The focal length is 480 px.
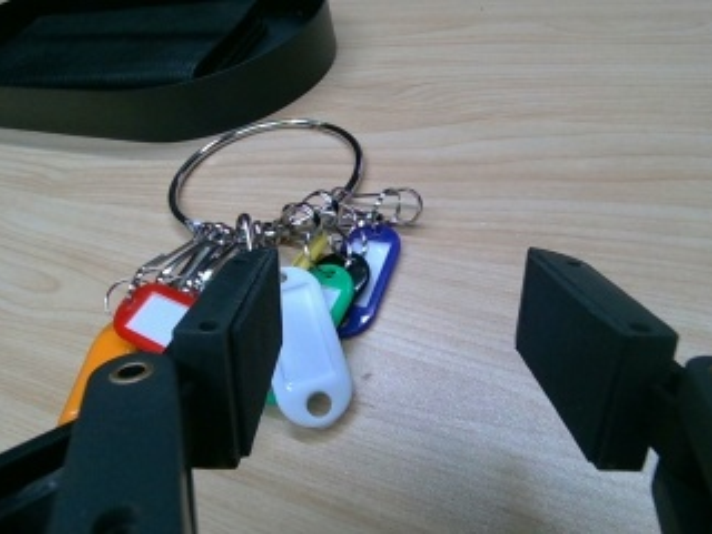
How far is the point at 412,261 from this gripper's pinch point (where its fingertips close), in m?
0.06

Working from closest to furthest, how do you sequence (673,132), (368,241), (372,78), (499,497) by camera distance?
(499,497)
(368,241)
(673,132)
(372,78)

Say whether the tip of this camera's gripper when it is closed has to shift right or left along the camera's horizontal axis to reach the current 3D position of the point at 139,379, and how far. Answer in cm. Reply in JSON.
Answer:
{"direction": "left", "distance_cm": 4.0}

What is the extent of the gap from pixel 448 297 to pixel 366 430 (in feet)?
0.17

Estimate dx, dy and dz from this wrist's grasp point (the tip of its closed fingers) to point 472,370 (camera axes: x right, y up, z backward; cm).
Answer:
(2.4, -2.1, -2.7)

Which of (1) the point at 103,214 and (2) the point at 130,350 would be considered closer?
(2) the point at 130,350

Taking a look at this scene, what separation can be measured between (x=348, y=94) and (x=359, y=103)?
1.2cm

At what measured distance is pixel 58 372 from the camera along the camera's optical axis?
164 mm

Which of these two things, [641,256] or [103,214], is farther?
[103,214]

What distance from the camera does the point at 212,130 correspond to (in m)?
0.25

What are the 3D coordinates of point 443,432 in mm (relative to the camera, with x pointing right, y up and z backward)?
(24, -44, -129)

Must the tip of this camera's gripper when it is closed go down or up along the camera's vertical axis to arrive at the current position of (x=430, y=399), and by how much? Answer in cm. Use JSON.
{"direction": "down", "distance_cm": 2.9}

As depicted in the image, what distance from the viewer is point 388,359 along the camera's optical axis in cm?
14.6

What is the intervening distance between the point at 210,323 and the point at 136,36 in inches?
11.81

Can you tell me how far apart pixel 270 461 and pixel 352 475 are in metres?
0.02

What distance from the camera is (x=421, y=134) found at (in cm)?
21.8

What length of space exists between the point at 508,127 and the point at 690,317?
4.31 inches

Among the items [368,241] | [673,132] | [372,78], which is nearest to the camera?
[368,241]

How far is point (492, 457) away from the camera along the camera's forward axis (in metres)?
0.12

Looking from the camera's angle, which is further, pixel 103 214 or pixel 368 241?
pixel 103 214

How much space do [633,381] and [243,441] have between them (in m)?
0.06

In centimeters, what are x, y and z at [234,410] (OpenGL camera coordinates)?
(-1.9, -2.2, -7.4)

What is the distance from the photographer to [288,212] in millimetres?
170

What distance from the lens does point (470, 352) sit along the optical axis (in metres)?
0.14

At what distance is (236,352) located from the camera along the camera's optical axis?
7.4 cm

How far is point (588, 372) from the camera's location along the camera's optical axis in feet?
0.26

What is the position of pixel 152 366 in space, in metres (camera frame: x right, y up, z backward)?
(-0.029, -0.014, -0.070)
